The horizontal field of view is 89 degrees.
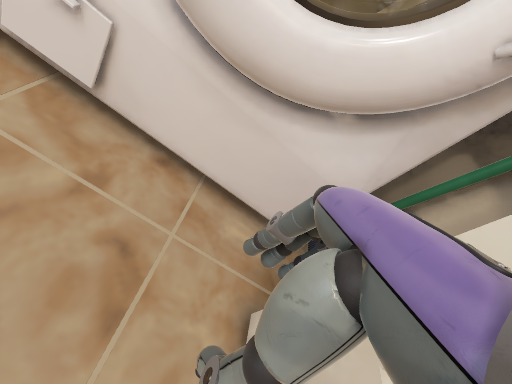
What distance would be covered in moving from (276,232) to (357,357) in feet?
0.65

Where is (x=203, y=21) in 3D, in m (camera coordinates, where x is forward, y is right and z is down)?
(0.320, -0.065, -0.210)

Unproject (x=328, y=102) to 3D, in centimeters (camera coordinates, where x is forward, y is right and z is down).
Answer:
(35.6, 9.9, -12.2)

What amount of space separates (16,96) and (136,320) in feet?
1.29

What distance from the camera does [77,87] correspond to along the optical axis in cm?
49.0

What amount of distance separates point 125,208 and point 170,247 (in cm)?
9.7

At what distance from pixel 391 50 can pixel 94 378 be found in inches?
19.93

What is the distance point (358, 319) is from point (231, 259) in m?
0.45

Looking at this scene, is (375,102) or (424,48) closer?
(424,48)

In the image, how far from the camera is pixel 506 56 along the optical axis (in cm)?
27.7

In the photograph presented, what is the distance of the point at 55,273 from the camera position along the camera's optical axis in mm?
324

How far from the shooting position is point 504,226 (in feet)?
0.74

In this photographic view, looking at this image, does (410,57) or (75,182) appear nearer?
(410,57)

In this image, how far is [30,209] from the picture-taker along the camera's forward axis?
0.34 m

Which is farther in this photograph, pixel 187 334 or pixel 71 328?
pixel 187 334

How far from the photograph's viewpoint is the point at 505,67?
0.29 m

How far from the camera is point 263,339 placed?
8.8 centimetres

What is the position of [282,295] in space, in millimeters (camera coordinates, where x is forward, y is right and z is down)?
(85, 9, 34)

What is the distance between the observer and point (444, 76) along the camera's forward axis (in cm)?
30.5

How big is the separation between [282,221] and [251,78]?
276mm

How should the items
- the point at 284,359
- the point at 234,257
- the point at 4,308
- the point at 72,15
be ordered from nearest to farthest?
the point at 284,359, the point at 4,308, the point at 72,15, the point at 234,257

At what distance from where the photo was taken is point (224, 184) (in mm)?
556

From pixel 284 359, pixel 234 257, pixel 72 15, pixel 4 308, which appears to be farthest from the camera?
pixel 234 257
